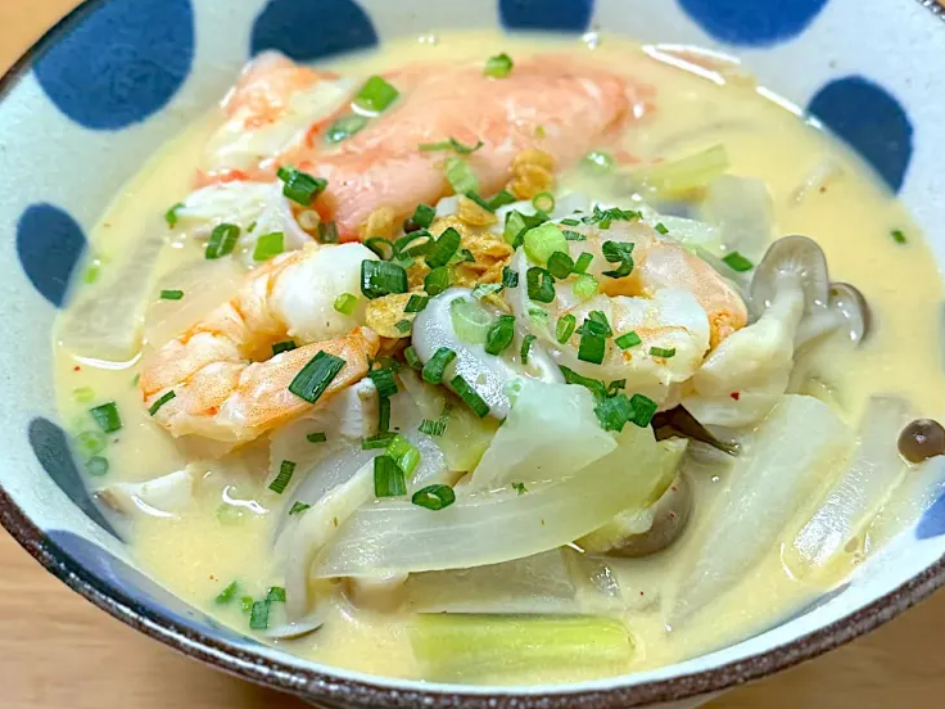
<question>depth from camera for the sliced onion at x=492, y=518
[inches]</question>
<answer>Somewhere near 13.5 inches.</answer>
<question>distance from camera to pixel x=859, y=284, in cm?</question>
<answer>The camera is 40.3 centimetres from pixel x=859, y=284.</answer>
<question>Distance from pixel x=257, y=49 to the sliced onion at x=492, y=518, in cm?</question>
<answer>Roughly 13.9 centimetres.</answer>
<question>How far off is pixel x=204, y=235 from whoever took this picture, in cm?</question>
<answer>Close to 41.5 centimetres.</answer>
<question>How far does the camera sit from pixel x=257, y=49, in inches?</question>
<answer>About 17.3 inches.</answer>
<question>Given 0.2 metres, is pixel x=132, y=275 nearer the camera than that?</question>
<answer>No</answer>
